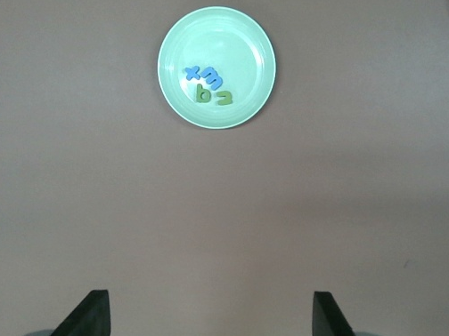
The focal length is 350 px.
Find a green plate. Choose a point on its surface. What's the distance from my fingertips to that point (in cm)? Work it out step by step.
Where the fingertips would meet: at (211, 310), depth ≈ 16.4 cm
Green plate: at (216, 57), depth ≈ 59.8 cm
Forward = object depth - fingertip depth = 59.8 - 16.4 = 43.4 cm
Right of the fingertips ≈ -1.7 cm
Down from the fingertips ≈ -27.7 cm
Total distance = sqrt(forward^2 + right^2 + down^2) = sqrt(43.4^2 + (-1.7)^2 + (-27.7)^2) = 51.5 cm
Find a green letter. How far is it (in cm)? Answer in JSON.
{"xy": [203, 94], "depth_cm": 60.7}
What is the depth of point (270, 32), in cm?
59.0
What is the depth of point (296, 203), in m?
0.65
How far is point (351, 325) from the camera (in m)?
0.69
